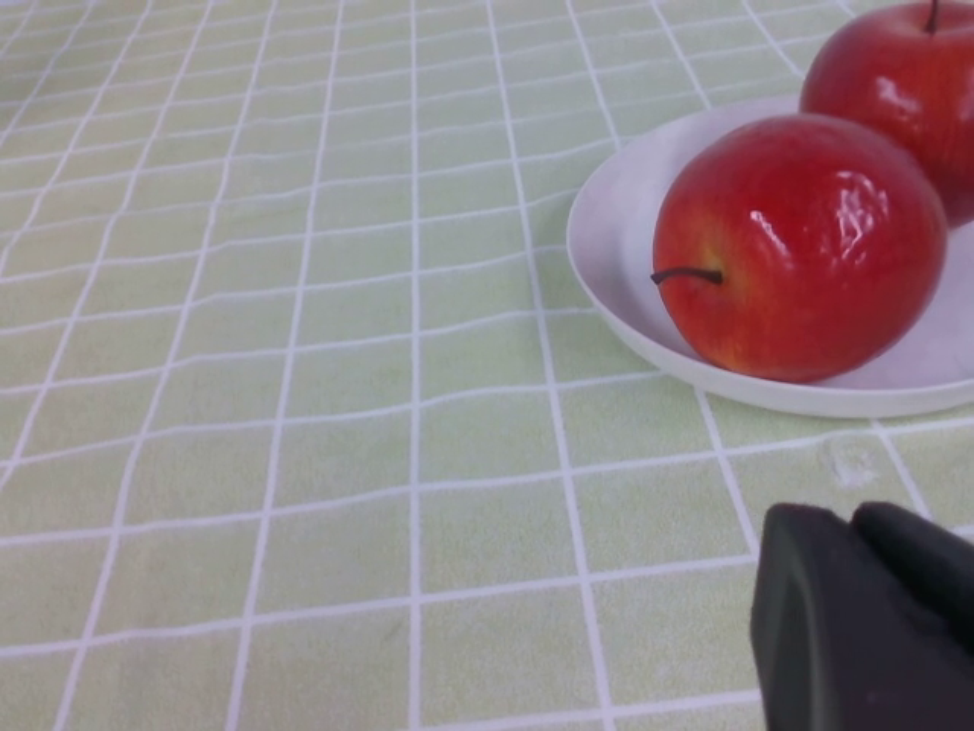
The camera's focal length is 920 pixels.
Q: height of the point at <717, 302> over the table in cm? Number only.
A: 4.3
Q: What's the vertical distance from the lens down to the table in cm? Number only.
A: 21.6
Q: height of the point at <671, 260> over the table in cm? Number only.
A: 4.6
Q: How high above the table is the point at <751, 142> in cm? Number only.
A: 7.8
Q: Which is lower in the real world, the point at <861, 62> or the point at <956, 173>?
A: point at <956, 173>
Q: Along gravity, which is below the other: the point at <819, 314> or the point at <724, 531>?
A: point at <724, 531>
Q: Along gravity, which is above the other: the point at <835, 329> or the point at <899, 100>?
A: point at <899, 100>
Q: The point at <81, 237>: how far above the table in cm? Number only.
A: 0.0
